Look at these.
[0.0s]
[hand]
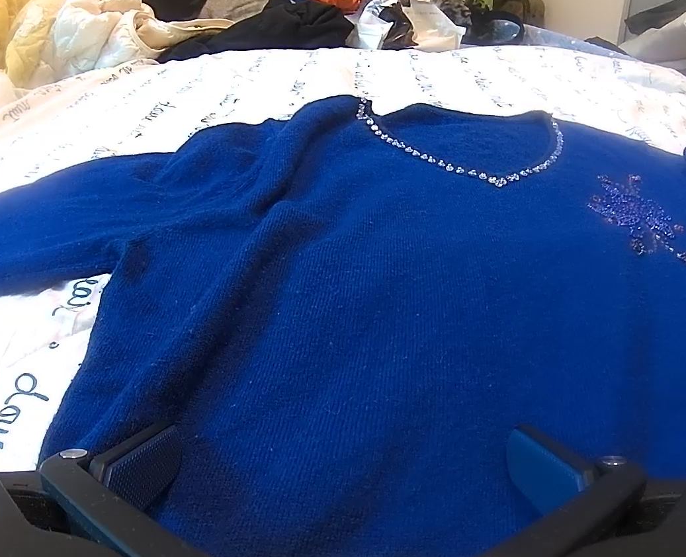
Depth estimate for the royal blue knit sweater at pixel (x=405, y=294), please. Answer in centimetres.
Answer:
19.6 cm
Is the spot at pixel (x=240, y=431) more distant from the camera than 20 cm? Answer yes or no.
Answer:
no
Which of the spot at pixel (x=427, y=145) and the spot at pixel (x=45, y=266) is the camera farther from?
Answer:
the spot at pixel (x=427, y=145)
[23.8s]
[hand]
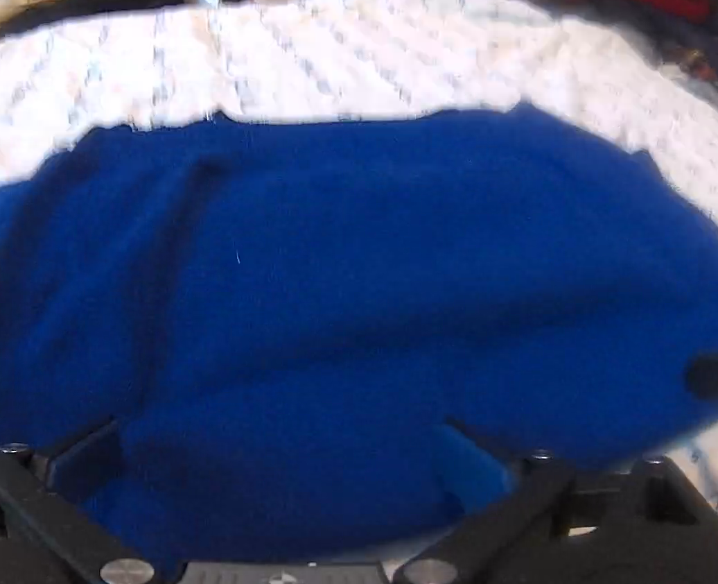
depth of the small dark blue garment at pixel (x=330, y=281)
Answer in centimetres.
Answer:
20.6 cm
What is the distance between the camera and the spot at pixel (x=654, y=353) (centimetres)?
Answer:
20.8 cm
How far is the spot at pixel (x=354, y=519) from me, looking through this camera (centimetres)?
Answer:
14.2 cm
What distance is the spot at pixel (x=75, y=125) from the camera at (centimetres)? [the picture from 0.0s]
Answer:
40.6 cm
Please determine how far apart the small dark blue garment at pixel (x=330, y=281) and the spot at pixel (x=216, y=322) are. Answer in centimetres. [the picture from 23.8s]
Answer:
4.9 cm
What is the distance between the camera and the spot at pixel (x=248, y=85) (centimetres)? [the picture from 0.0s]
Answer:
47.7 cm
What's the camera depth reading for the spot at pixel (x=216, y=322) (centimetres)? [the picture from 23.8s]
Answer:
18.1 cm
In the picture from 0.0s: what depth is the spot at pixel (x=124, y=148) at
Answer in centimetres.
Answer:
34.4 cm
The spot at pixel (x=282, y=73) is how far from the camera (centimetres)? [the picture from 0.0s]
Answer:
51.6 cm
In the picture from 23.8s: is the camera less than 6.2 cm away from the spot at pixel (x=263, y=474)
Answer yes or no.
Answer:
no
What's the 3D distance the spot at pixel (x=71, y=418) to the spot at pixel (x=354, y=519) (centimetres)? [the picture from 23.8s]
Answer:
9.3 cm
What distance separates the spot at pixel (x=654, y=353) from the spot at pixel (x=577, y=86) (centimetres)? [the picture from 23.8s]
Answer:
41.0 cm
